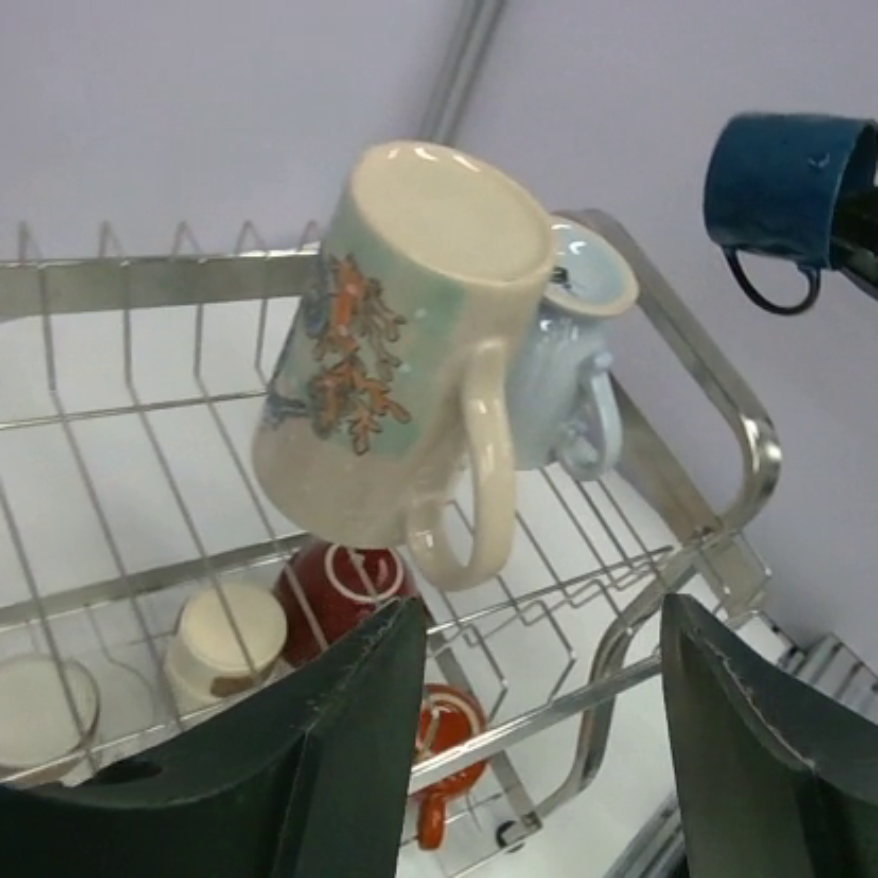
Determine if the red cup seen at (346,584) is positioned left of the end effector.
Yes.
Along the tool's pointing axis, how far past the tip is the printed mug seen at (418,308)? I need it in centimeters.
13.5 cm.
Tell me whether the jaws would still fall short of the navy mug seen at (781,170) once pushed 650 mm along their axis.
No.
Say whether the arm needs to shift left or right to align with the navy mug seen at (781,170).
Right.
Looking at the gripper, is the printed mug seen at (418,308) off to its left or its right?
Left.
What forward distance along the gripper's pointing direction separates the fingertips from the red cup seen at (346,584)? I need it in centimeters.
24.9 cm.
